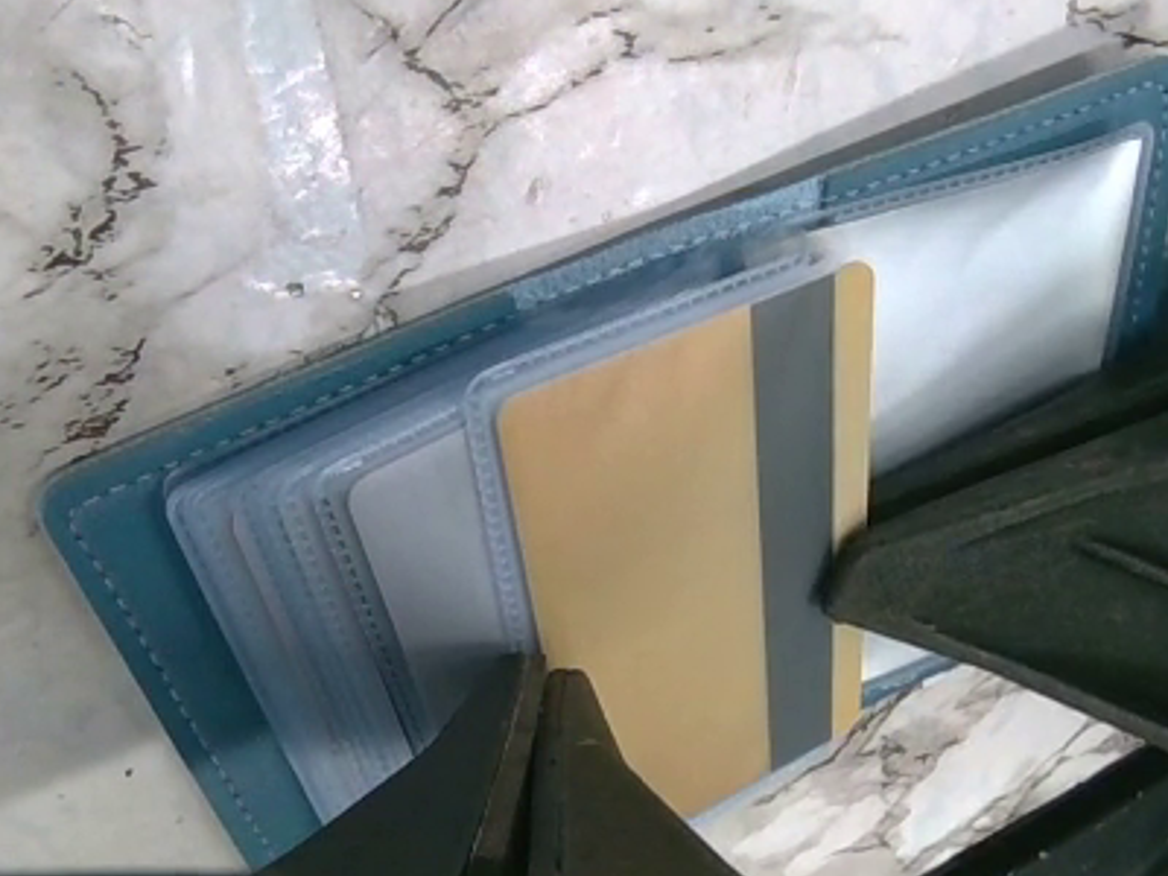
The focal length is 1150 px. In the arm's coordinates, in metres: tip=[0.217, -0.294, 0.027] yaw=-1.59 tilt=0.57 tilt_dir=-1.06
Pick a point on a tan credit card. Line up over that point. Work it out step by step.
Tan credit card: pixel (646, 541)
Going straight down, the gripper lands at: (474, 622)
Offset right in the picture ≈ 0.019 m
Offset up in the picture ≈ 0.016 m
Picture right, in the arm's axes = (cos(yaw), sin(yaw)) = (cos(-1.59), sin(-1.59)) = (-0.019, -1.000)
Picture up, in the arm's axes = (-sin(yaw), cos(yaw)) = (1.000, -0.019)
Move = offset right × picture right + offset up × picture up = 0.019 × (-0.019, -1.000) + 0.016 × (1.000, -0.019) = (0.016, -0.019) m
New position = tip + move = (0.217, -0.294) + (0.016, -0.019) = (0.233, -0.313) m
Length of the move = √(0.016² + (-0.019)²) = 0.025 m
Lined up before moving (within 0.02 m)? 0.025 ≥ 0.02, so no
